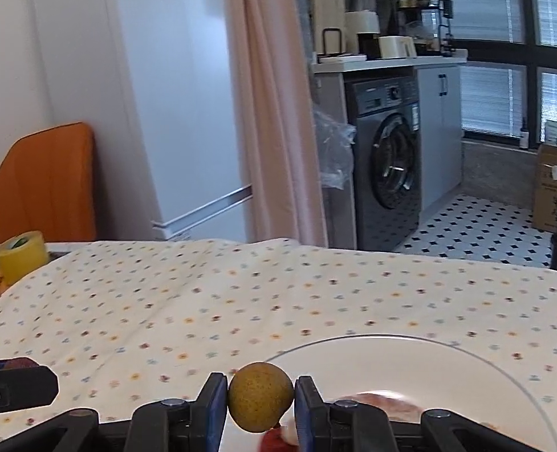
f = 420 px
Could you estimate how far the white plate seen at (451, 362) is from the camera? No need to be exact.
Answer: It's 25 centimeters away.
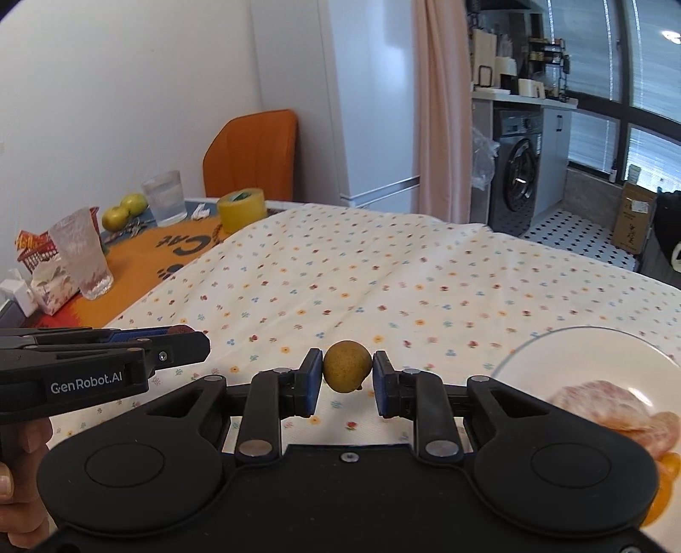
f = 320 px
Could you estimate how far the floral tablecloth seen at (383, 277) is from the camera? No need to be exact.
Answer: It's 34 centimeters away.
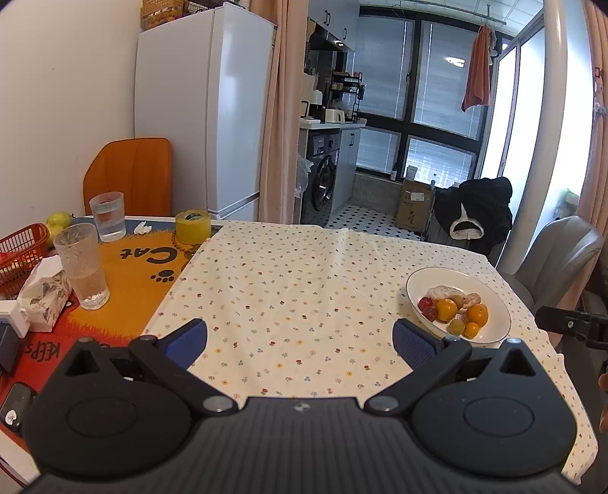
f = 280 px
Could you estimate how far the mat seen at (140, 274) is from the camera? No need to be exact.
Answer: It's 47 centimeters away.
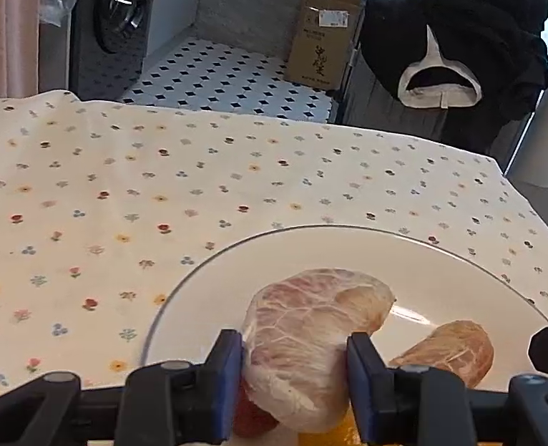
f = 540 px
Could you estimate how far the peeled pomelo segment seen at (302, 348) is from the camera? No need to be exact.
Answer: It's 15 centimeters away.
